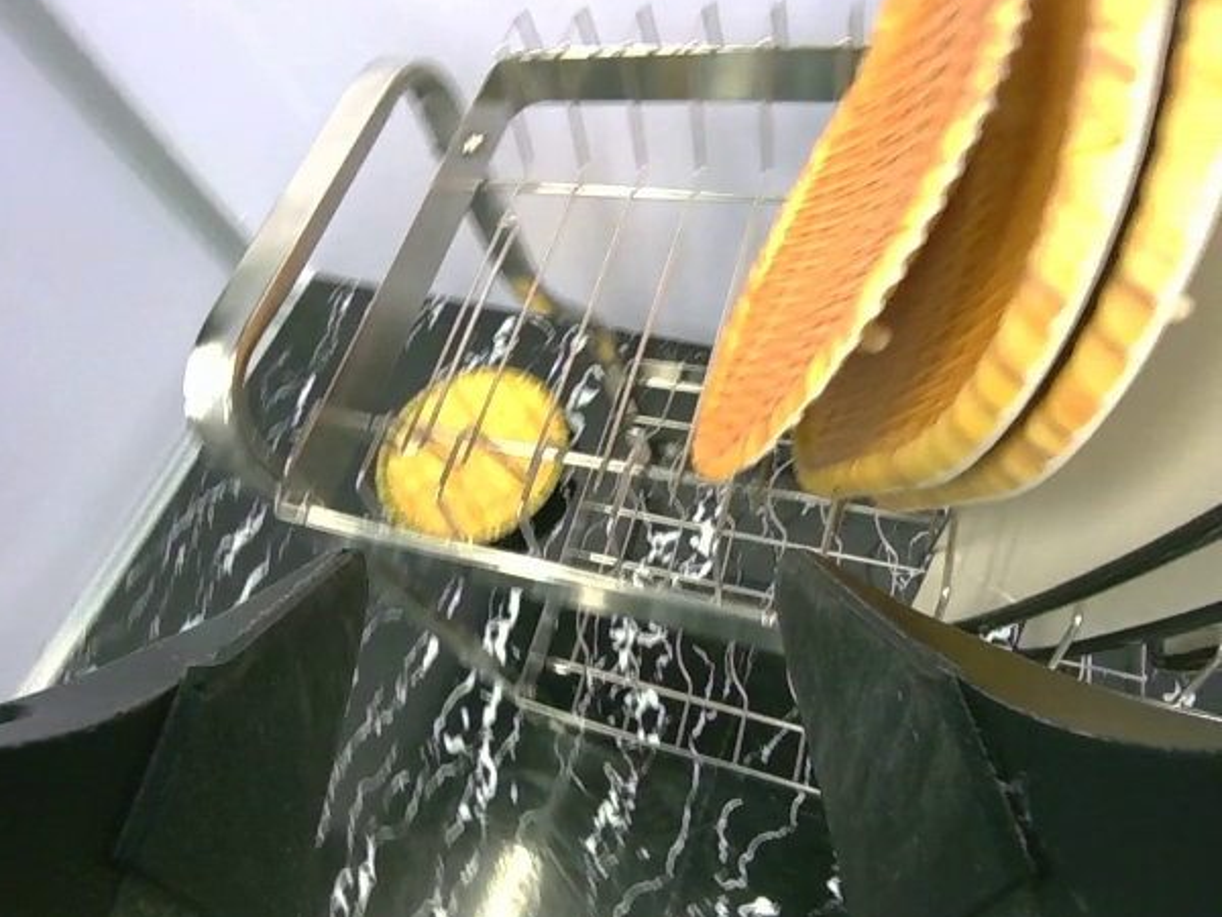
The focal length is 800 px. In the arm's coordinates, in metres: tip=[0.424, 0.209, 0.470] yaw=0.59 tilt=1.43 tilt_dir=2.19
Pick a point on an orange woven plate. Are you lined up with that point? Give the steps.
Orange woven plate: pixel (984, 373)
Spot straight below the gripper: (746, 849)
Gap right in the picture ≈ 0.079 m
Gap up in the picture ≈ 0.028 m
Picture right, in the arm's axes = (cos(yaw), sin(yaw)) = (cos(0.59), sin(0.59)) = (0.831, 0.556)
Picture up, in the arm's axes = (-sin(yaw), cos(yaw)) = (-0.556, 0.831)
Move = gap right · picture right + gap up · picture up = 0.079 · (0.831, 0.556) + 0.028 · (-0.556, 0.831) = (0.050, 0.067) m
Target = tip + move = (0.424, 0.209) + (0.050, 0.067) = (0.474, 0.276) m
Length of the move = √(0.050² + 0.067²) = 0.084 m
Lined up (within 0.02 m)? 0.084 ≥ 0.02, so no
